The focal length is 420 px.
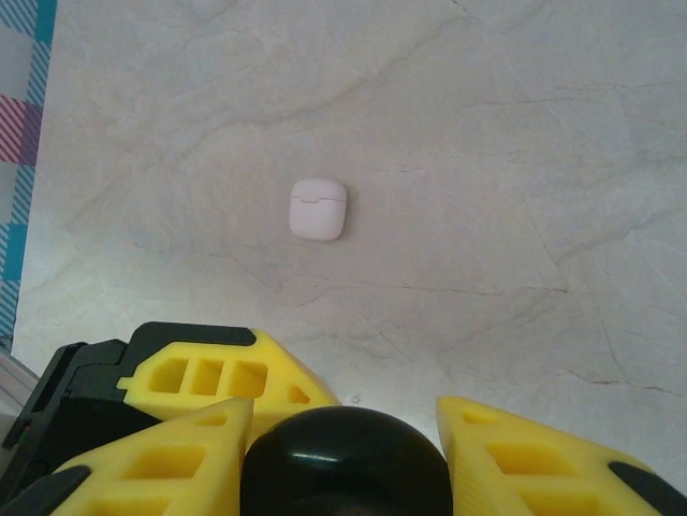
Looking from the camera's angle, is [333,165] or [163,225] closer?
[333,165]

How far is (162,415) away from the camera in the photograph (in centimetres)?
11.2

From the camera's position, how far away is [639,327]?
0.742 ft

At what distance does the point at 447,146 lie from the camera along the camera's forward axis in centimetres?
27.9

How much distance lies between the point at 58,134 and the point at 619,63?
1.912 ft

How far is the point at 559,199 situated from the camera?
0.245 m

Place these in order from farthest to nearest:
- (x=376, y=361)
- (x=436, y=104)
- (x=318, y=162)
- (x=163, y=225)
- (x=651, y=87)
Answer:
(x=163, y=225) → (x=318, y=162) → (x=376, y=361) → (x=436, y=104) → (x=651, y=87)

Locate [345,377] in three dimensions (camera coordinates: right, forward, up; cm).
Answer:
(0.5, 31.6, -8.9)

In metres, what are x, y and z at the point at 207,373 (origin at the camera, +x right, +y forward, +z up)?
(-0.037, 0.118, -0.032)

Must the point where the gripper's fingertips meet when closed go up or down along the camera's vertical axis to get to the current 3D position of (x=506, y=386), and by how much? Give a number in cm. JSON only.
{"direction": "down", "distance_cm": 4.3}

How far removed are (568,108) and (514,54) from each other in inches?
1.89

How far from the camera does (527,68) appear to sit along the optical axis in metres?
0.254

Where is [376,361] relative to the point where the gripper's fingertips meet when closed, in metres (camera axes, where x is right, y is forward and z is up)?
(0.026, 0.210, -0.038)

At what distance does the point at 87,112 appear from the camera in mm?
488

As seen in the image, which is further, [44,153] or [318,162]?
[44,153]

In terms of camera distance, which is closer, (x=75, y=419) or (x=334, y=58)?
(x=75, y=419)

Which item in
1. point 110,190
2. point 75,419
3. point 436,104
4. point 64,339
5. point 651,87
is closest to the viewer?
point 75,419

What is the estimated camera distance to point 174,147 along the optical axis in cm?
41.2

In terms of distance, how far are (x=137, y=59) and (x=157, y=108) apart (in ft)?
0.217

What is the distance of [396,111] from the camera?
0.297m

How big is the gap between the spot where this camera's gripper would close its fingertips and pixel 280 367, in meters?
0.029

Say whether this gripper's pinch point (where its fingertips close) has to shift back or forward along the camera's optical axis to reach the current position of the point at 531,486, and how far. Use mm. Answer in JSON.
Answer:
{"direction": "back", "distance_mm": 36}

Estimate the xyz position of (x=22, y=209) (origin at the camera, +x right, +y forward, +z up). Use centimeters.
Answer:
(-46.7, 61.7, 7.4)

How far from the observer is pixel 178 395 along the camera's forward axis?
0.113 m

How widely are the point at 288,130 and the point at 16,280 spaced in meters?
0.551

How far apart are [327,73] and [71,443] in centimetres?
29.2

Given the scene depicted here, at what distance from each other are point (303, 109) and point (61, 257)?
37.8cm
